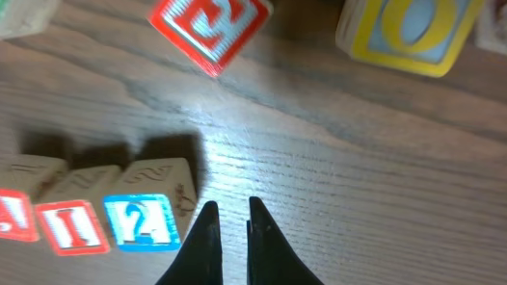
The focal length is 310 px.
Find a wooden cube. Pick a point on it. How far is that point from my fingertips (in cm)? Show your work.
Where the fingertips would meet: at (223, 225), depth ≈ 9.5 cm
Wooden cube: at (6, 193), depth ≈ 14.1 cm
Forward = object depth - fingertip depth = 14.1 - 9.5 = 4.6 cm
Right of the fingertips ≈ -9.9 cm
Down from the fingertips ≈ 0.3 cm
Distance = √(forward² + right² + down²) = √(4.6² + (-9.9)² + 0.3²) = 10.9 cm
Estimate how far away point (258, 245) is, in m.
0.067
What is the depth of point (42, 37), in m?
0.143
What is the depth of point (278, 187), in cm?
15.0
